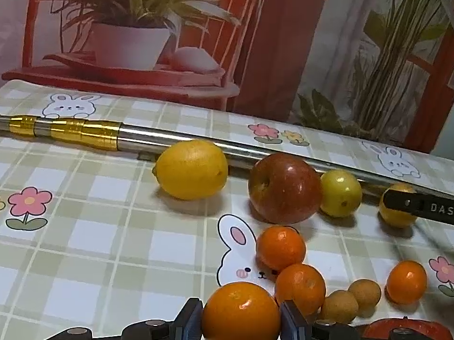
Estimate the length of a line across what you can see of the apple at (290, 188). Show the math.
Physical span ~ 6.3 cm
Opposite edges: (248, 188), (321, 188)
Apparent span = 321 - 248 = 73 px
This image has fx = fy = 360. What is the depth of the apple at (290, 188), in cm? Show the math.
Depth = focal length * physical span / apparent span = 360 * 6.3 / 73 = 31.1 cm
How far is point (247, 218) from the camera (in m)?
0.32
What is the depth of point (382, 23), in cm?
56.3
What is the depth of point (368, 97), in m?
0.68
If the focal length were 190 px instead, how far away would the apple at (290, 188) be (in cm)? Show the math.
Depth = focal length * physical span / apparent span = 190 * 6.3 / 73 = 16.4 cm
